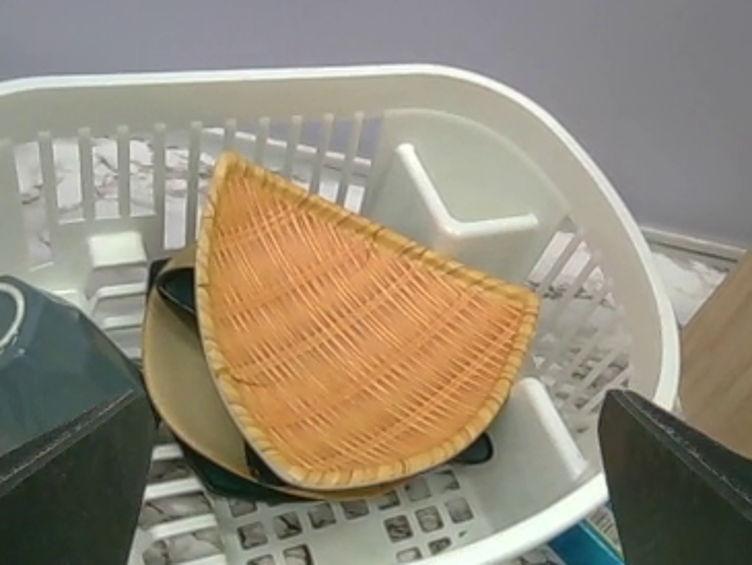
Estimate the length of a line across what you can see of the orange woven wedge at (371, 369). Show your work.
Real size ≈ 18.2 cm
Endpoints: (197, 289), (487, 422)
Size in the image = sqrt((487 - 197)^2 + (422 - 289)^2) = 319 px
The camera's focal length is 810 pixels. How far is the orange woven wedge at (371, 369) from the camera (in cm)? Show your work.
Distance from the camera = focal length * real size / size in the image = 810 * 18.2 / 319 = 46.2 cm
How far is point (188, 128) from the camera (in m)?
0.499
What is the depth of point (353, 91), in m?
0.532
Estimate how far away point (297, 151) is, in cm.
54.9
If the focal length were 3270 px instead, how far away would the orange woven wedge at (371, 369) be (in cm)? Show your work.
Distance from the camera = focal length * real size / size in the image = 3270 * 18.2 / 319 = 186.6 cm
